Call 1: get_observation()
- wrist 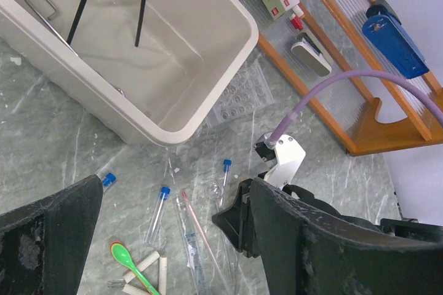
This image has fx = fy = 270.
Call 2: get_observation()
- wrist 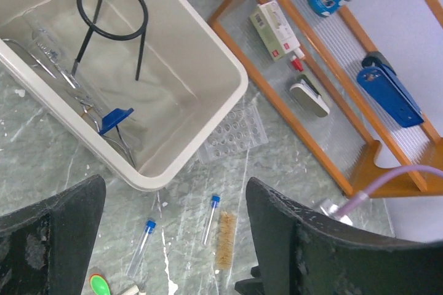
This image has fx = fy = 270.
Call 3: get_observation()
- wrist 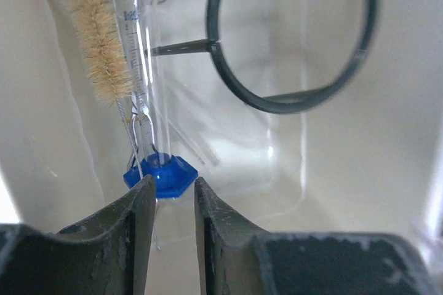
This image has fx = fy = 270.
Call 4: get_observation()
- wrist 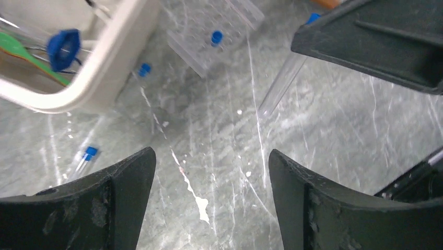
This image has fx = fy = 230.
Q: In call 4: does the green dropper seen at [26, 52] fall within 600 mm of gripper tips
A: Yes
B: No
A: A
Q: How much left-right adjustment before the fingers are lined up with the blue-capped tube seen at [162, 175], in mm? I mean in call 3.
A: 11 mm to the left
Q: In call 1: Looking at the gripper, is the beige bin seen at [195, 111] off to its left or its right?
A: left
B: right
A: B
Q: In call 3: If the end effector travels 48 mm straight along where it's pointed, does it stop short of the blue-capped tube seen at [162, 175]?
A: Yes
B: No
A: B
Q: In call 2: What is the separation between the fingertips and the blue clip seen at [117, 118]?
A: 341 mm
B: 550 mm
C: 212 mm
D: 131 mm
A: C
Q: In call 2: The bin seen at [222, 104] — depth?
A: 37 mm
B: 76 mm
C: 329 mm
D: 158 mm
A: C
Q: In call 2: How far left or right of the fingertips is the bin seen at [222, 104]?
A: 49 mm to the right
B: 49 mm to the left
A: A
